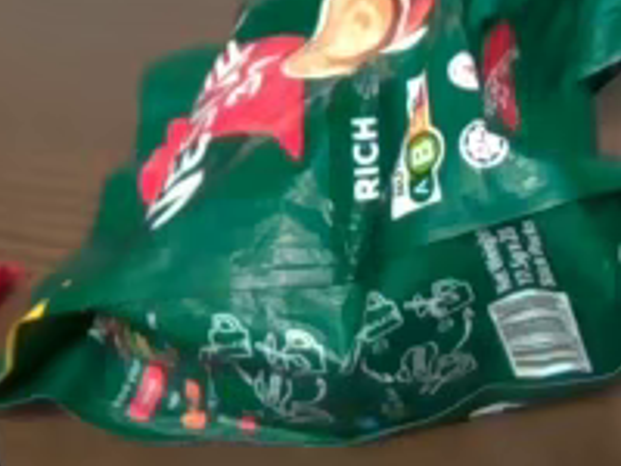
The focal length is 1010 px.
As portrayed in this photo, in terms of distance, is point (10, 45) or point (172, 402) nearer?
point (172, 402)

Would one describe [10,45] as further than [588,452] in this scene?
Yes

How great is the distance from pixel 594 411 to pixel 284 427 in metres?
0.09

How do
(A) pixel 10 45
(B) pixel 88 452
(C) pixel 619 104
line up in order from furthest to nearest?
(A) pixel 10 45 > (C) pixel 619 104 > (B) pixel 88 452

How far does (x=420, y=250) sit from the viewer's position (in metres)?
0.27

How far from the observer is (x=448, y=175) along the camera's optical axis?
0.27m

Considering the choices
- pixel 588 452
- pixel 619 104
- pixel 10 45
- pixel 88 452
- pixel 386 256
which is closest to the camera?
pixel 386 256

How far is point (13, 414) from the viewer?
1.114ft

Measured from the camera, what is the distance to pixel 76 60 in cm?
51.2

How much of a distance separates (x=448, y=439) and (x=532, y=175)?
0.296 ft

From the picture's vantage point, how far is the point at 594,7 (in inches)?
14.22

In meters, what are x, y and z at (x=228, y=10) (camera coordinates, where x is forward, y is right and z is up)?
(0.542, -0.042, 0.118)

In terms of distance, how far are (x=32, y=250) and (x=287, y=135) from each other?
0.14 m

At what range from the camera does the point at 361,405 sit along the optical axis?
29.5cm

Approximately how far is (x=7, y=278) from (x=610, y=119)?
25.0 centimetres

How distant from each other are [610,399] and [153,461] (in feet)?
0.46

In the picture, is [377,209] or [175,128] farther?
[175,128]

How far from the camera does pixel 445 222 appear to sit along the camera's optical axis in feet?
0.88

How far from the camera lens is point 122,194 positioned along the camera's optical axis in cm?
39.3

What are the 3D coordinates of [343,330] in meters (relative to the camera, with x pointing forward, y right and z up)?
(0.276, 0.010, -0.026)

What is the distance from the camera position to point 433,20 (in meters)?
0.30

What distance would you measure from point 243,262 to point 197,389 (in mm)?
46

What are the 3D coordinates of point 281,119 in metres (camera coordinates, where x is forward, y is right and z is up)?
(0.305, -0.008, 0.034)
